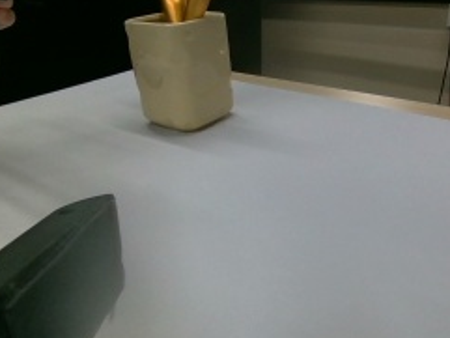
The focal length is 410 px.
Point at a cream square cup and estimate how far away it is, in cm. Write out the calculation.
Location: (182, 49)
Opposite edges: (175, 23), (187, 129)
Size in pixels = √((187 - 175)² + (129 - 23)²) = 107 px
Actual size ≈ 10.2 cm
Distance = focal length · actual size / size in pixels = 410 · 10.2 / 107 = 39.1 cm
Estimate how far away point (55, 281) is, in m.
0.067
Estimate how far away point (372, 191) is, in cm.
30.7
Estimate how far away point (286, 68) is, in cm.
175.3
